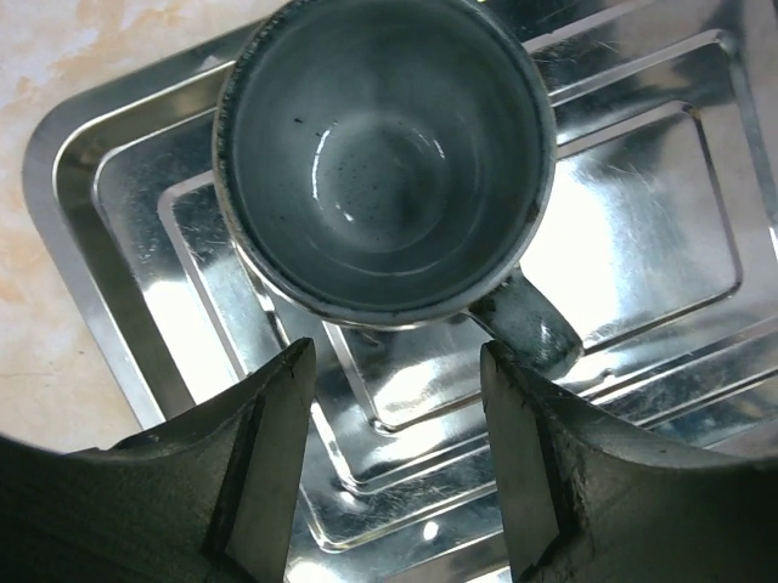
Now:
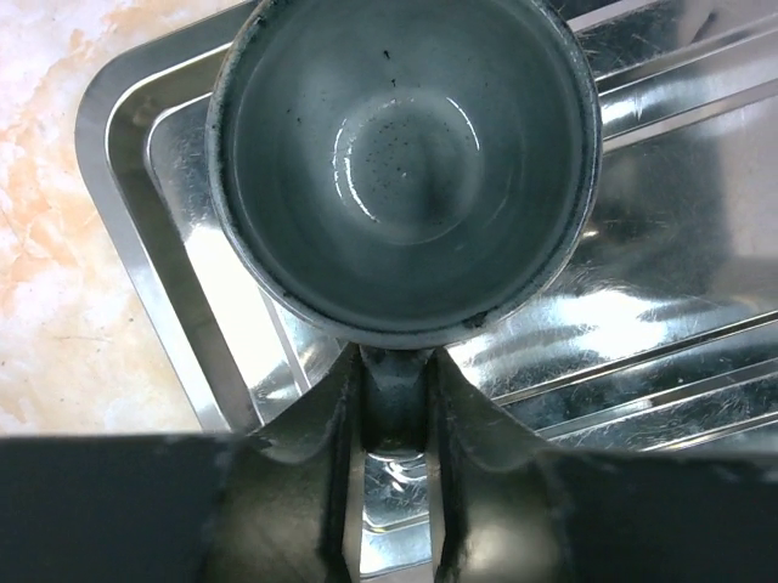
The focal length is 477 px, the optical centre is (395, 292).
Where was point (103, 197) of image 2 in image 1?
[52, 232]
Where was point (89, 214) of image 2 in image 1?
[37, 250]
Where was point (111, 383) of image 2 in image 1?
[61, 418]
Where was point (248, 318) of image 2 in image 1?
[199, 344]
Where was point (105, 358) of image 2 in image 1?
[54, 393]
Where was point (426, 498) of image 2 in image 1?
[382, 510]
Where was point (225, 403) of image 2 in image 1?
hidden
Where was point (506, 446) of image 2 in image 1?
on the gripper
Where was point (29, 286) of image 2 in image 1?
out of view
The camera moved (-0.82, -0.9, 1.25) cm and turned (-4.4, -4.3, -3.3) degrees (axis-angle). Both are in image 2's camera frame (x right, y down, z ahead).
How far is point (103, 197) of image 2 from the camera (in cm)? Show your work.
In image 1: (52, 232)
Lens distortion: small
Without the rotation = (52, 232) rotated by (4.4, 4.3, 3.3) degrees = (104, 180)
Disparity in y = 180 − 197 = -17 px
Pixels from centre = 180 − 292 = -112 px
Depth = (focal length × move down − pixels from centre × move ahead) / disparity = (477 × (-0.9) − (-112) × 1.25) / (-17) = (-429.3 − (-140)) / (-17) = -289.3 / (-17) = 17.0 cm
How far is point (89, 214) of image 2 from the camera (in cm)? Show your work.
In image 1: (37, 250)
Lens distortion: small
Without the rotation = (37, 250) rotated by (4.4, 4.3, 3.3) degrees = (90, 197)
Disparity in y = 197 − 214 = -17 px
Pixels from centre = 197 − 292 = -95 px
Depth = (focal length × move down − pixels from centre × move ahead) / disparity = (477 × (-0.9) − (-95) × 1.25) / (-17) = (-429.3 − (-118.75)) / (-17) = -310.55 / (-17) = 18.3 cm
